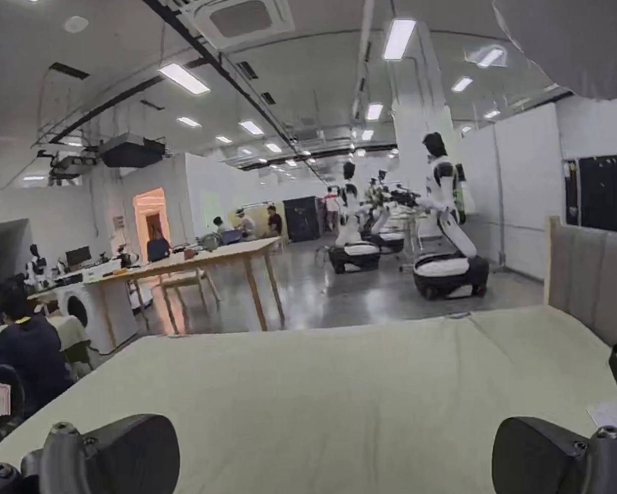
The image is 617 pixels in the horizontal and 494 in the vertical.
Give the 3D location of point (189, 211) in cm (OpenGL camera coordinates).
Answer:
(-308.8, 97.2, -691.5)

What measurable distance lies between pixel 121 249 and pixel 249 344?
3669mm

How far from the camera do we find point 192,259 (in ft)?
6.41

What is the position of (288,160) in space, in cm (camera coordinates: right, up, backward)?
(-61.7, 253.4, -804.3)

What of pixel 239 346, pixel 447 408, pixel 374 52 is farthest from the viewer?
pixel 374 52

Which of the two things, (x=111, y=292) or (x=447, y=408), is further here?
(x=111, y=292)

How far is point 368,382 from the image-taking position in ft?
2.24

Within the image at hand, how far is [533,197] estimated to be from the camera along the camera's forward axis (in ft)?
7.16

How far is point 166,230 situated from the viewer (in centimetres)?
731.3

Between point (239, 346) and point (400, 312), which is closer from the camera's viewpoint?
point (239, 346)

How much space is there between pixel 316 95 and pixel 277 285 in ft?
21.25

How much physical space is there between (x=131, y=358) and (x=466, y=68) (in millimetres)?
8942

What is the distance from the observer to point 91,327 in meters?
2.16

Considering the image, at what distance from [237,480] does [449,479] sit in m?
0.40

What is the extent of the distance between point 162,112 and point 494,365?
9.82m

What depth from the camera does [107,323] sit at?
2.23 metres

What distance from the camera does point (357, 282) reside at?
3.43 meters

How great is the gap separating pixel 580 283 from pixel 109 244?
878.9cm

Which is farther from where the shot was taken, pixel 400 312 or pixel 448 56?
pixel 448 56

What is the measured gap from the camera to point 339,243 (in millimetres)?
4017

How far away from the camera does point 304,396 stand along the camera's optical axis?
2.198 feet

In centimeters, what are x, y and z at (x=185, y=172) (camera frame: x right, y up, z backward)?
(-319.4, 197.1, -678.9)

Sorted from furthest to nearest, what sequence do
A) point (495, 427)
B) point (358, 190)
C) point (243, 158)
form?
point (243, 158) → point (358, 190) → point (495, 427)
